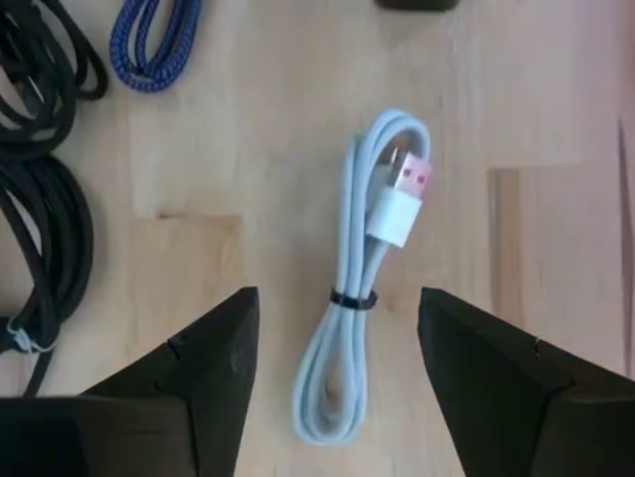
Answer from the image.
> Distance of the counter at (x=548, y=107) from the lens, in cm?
14.8
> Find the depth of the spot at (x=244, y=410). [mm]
89
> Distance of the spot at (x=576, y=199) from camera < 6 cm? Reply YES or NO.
NO.
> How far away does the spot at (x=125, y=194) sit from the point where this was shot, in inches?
6.4
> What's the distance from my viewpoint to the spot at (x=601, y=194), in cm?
14.7
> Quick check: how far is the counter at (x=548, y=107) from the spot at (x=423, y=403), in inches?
4.4
